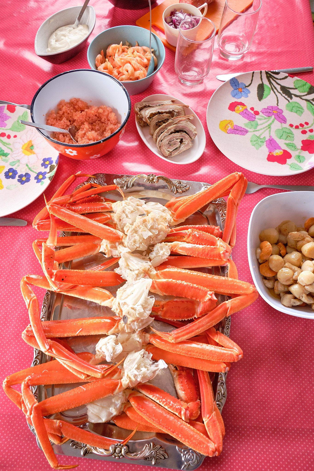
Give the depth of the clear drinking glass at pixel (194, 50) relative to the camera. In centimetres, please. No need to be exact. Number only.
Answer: 68
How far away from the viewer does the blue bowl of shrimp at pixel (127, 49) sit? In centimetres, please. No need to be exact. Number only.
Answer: 71
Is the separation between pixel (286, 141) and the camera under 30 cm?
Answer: No
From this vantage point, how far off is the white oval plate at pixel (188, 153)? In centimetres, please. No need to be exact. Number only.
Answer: 67
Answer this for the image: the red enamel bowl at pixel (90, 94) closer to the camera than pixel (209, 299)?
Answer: No
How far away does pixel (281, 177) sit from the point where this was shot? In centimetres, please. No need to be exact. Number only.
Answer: 66
